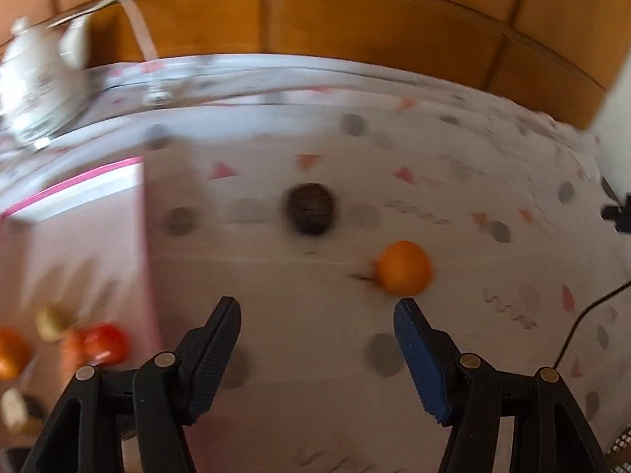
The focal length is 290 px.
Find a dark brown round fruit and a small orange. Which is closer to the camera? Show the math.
Dark brown round fruit: at (309, 201), depth ≈ 22.5 cm
Small orange: at (404, 265), depth ≈ 19.2 cm
Depths: 19.2 < 22.5
Answer: small orange
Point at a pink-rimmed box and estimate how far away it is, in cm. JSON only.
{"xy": [72, 246], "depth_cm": 18.7}
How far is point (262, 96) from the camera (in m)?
0.301
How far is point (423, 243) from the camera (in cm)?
24.3
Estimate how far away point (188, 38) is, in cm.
34.3
